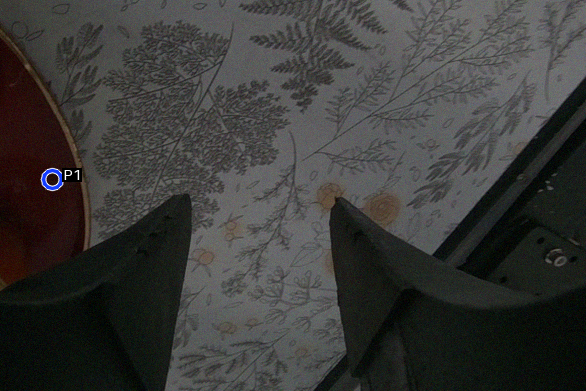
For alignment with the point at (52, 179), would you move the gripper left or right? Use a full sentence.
Compared with the jaws, the point at (52, 179) is off to the left.
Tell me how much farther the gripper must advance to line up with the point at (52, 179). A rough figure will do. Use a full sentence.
Only counting the approach direction, the point at (52, 179) is forward of the fingertip plane by 7 centimetres.
